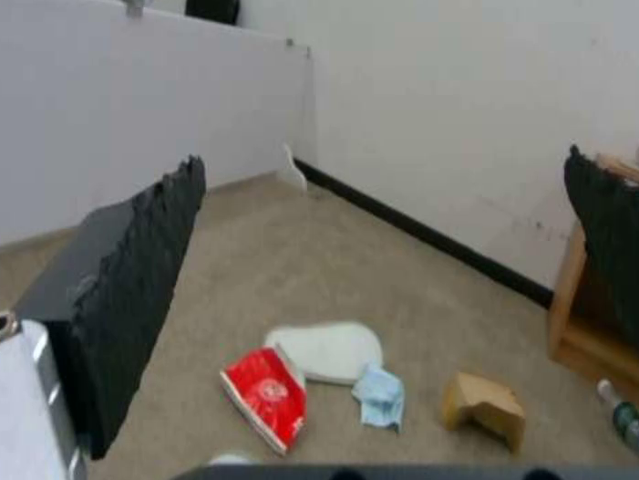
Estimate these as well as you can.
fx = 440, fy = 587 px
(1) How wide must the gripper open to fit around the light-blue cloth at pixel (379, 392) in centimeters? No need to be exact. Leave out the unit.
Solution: 10
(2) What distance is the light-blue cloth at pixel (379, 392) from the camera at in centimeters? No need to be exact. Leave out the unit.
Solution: 85
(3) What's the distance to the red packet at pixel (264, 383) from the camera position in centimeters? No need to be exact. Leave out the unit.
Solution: 77
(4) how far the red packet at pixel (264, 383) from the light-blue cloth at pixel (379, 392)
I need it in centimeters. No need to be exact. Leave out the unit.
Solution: 22
